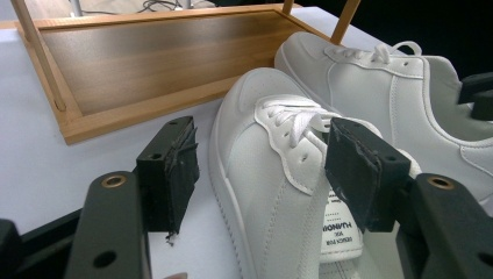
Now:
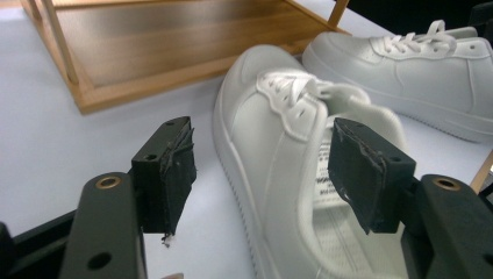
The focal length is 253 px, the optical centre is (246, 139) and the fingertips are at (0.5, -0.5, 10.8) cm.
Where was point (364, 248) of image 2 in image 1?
out of view
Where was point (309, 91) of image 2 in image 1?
[313, 126]
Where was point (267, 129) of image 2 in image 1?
[266, 169]
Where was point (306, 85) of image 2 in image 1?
[310, 121]
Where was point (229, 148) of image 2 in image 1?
[225, 184]
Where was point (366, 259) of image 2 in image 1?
out of view
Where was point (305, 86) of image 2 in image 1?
[309, 122]
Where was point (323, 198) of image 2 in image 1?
[331, 250]
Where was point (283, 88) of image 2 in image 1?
[283, 122]
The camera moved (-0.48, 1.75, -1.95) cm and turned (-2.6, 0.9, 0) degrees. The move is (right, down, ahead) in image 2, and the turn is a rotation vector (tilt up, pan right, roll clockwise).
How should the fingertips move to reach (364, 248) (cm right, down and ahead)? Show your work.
Match in image 1: out of view, so can't triangulate
Depth by eye ≈ 17.6 cm
Right of the camera = (x − centre x) × depth / focal length = (364 − 246) × 17.6 / 253 = 8.2 cm
Down from the camera = (y − centre y) × depth / focal length = (248 − 139) × 17.6 / 253 = 7.6 cm
Offset = (right, down, depth) − fingertips = (8.2, 7.6, 17.6) − (0.5, -0.5, 10.8) = (7.7, 8.1, 6.8) cm
Would closing now pinch that exact spot? no
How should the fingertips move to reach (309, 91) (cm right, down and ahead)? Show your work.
Match in image 1: (313, 126)
Lens distortion: small
Corrected for the turn = (313, 126) rotated by (2.6, -0.9, 0) degrees = (309, 115)
Shift in y = 115 − 91 = 24 px
Pixels from centre = 115 − 139 = -24 px
Depth = (focal length × move down − pixels from centre × move ahead) / shift = (253 × 1.75 − (-24) × (-1.95)) / 24 = (442.75 − 46.8) / 24 = 395.95 / 24 = 16.5 cm
Right of the camera = (x − centre x) × depth / focal length = (309 − 246) × 16.5 / 253 = 4.1 cm
Down from the camera = (y − centre y) × depth / focal length = (91 − 139) × 16.5 / 253 = -3.1 cm
Offset = (right, down, depth) − fingertips = (4.1, -3.1, 16.5) − (0.5, -0.5, 10.8) = (3.6, -2.6, 5.7) cm
Would closing now pinch that exact spot? no
